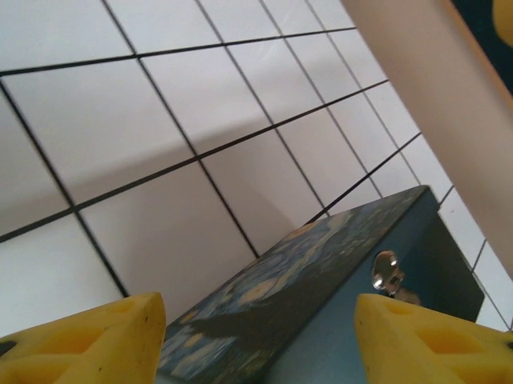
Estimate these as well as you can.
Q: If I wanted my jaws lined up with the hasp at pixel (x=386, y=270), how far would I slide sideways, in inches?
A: That's 2.2 inches to the right.
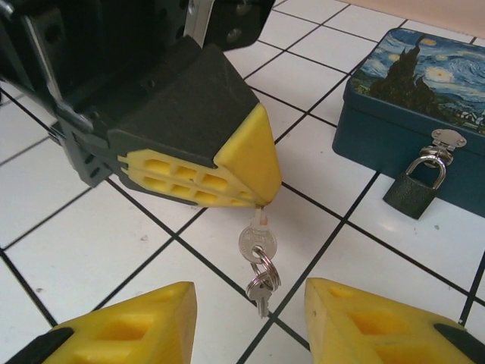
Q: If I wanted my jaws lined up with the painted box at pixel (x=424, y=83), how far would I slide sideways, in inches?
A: That's 5.7 inches to the right.
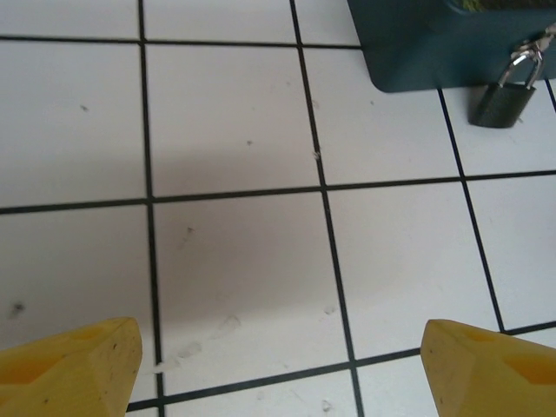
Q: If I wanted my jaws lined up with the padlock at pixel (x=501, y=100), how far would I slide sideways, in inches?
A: That's 5.7 inches to the right.
